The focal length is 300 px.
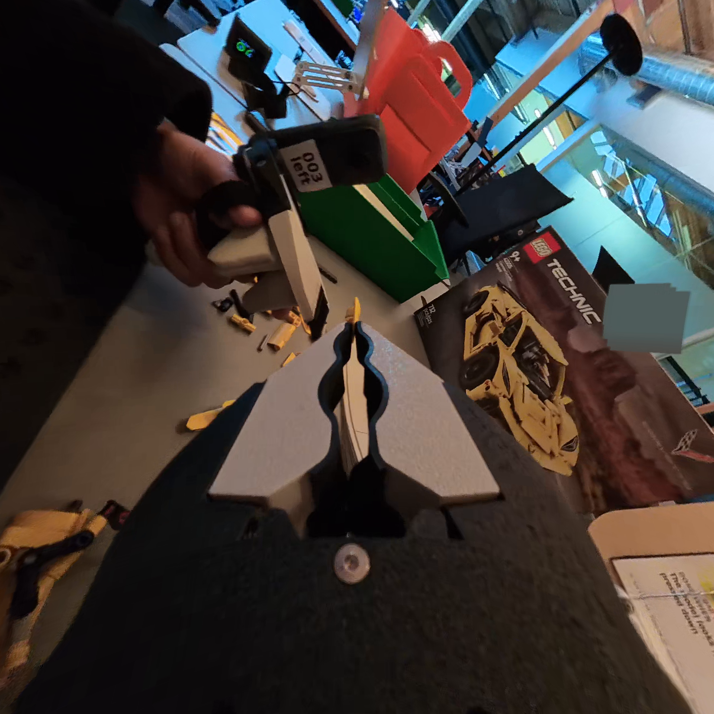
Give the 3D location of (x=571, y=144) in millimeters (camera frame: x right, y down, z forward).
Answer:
(3377, -3347, 4718)

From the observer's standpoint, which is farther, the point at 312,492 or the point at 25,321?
the point at 25,321

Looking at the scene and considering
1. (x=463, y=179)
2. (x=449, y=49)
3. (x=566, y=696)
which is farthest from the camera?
(x=463, y=179)

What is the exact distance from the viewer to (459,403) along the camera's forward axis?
88 millimetres

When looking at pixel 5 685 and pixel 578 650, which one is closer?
pixel 578 650

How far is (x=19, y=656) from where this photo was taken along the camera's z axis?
12.3cm

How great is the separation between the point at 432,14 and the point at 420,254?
23.291 ft

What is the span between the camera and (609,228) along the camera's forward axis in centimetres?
396.8

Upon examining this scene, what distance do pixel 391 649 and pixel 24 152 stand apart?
30.7cm

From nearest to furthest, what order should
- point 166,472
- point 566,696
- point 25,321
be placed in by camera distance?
point 566,696 → point 166,472 → point 25,321

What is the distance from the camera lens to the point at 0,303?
163 mm

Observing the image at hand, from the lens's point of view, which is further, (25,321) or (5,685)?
(25,321)

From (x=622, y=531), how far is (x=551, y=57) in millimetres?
5713

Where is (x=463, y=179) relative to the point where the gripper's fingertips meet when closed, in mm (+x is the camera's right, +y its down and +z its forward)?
(1081, -1775, 2875)

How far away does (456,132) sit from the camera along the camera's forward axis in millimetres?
858

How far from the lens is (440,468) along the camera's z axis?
0.227ft

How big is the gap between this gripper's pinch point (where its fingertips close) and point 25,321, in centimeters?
18.5

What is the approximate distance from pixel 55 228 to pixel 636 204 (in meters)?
5.821

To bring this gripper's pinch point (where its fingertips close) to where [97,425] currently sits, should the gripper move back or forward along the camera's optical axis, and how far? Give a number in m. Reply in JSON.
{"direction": "forward", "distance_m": 0.032}

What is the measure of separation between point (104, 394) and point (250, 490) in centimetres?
19.1

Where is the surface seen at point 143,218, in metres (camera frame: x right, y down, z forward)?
(-0.151, -0.098, 0.212)

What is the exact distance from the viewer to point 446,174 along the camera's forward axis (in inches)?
128.41

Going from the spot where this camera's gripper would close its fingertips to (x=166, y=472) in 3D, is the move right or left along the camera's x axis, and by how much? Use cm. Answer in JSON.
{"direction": "left", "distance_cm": 4.3}

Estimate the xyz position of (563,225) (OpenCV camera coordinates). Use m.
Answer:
(3.047, -1.941, 4.410)

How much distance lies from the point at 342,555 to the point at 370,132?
259mm

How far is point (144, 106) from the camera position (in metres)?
0.190

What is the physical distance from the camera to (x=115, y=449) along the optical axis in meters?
0.185
